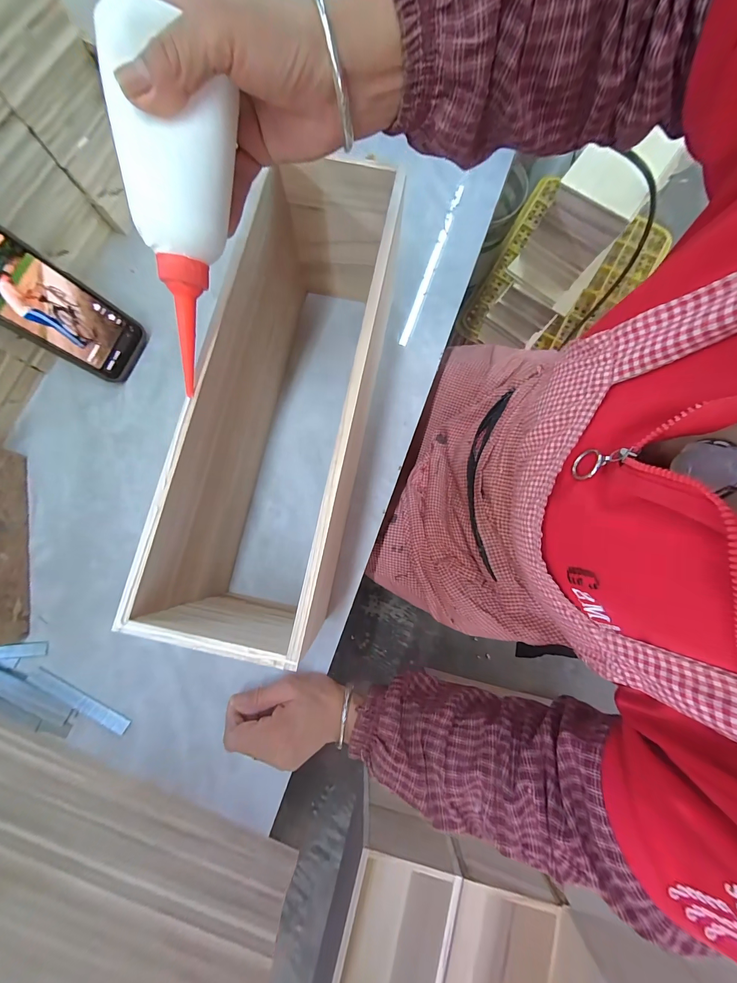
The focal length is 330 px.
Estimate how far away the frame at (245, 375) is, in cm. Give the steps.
Opposite edges: (364, 162), (209, 653)
Physical span ~ 49.6 cm
Span in the image = sqrt((364 - 209)**2 + (653 - 162)**2) = 515 px
Distance from the camera = focal length * physical span / span in the image = 330 * 49.6 / 515 = 31.8 cm
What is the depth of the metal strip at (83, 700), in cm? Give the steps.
Opposite edges: (30, 672), (127, 730)
Physical span ~ 11.7 cm
Span in the image = sqrt((127 - 30)**2 + (730 - 672)**2) = 113 px
Distance from the camera = focal length * physical span / span in the image = 330 * 11.7 / 113 = 34.2 cm
